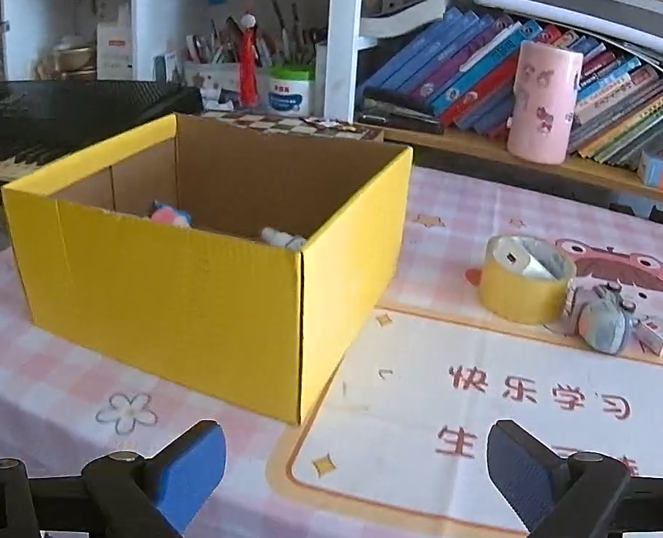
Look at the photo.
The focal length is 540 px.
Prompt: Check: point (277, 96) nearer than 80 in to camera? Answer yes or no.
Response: Yes

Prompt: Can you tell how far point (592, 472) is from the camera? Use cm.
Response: 8.1 cm

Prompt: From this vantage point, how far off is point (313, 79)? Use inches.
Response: 33.1 in

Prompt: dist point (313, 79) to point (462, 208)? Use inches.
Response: 14.3 in

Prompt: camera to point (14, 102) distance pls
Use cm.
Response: 85.4 cm

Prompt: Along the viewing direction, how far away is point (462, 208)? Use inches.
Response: 24.9 in

